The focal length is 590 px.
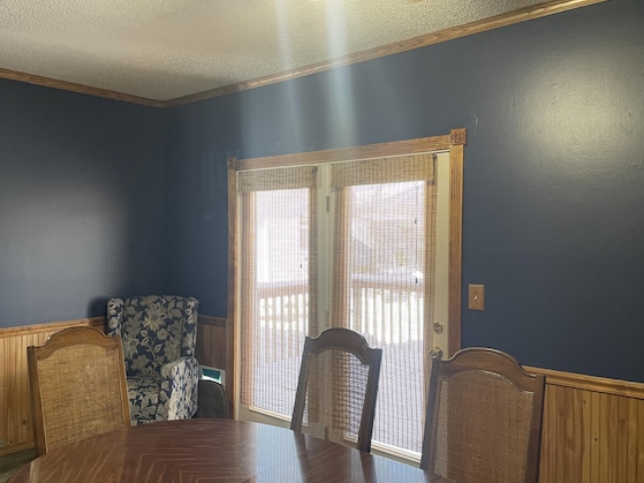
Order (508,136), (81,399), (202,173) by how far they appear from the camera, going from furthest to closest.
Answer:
(202,173)
(508,136)
(81,399)

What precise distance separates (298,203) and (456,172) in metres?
1.17

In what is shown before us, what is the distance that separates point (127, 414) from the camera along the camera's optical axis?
8.31ft

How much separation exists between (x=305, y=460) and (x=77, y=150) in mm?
3195

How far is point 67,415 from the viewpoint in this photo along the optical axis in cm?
234

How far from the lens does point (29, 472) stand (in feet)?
5.99

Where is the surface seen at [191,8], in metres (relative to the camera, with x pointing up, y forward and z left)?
(1.10, 2.76, 0.61)

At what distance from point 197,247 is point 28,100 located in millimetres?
1552

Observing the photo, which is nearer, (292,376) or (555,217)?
(555,217)

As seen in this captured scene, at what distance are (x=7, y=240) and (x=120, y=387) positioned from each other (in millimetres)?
1922

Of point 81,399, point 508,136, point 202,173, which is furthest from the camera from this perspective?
point 202,173

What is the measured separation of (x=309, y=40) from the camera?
320cm

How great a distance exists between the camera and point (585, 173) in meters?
2.64

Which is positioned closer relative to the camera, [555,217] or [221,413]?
[555,217]

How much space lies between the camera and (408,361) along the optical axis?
3.27 meters

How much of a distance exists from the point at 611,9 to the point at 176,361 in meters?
3.18

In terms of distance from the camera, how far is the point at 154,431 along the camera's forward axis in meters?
2.23

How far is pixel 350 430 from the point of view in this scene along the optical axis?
238 cm

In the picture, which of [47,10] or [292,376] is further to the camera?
[292,376]

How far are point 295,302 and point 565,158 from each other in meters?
1.92

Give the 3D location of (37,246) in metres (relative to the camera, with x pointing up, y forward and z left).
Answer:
(-0.03, 4.03, 1.97)

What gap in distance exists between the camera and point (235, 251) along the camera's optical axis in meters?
4.23

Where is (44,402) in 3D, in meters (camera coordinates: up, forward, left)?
(-0.63, 2.28, 1.09)
